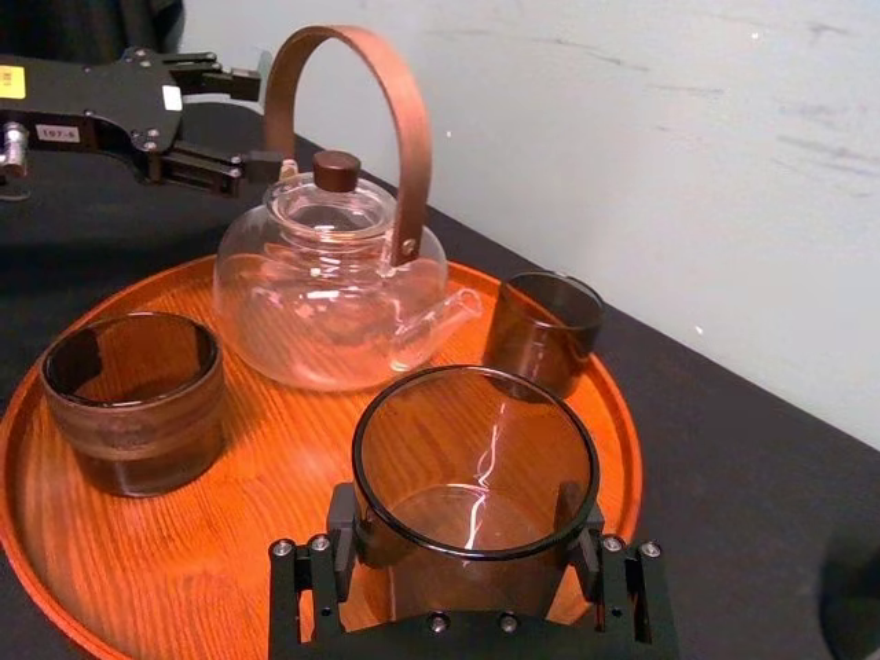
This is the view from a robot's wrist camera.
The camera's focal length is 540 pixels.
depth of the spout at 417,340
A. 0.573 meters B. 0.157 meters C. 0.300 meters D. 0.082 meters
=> C
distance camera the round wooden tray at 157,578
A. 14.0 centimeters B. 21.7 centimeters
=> B
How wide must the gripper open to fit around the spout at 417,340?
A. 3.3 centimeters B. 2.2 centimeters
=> B
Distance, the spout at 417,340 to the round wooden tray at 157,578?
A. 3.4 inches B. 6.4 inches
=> B
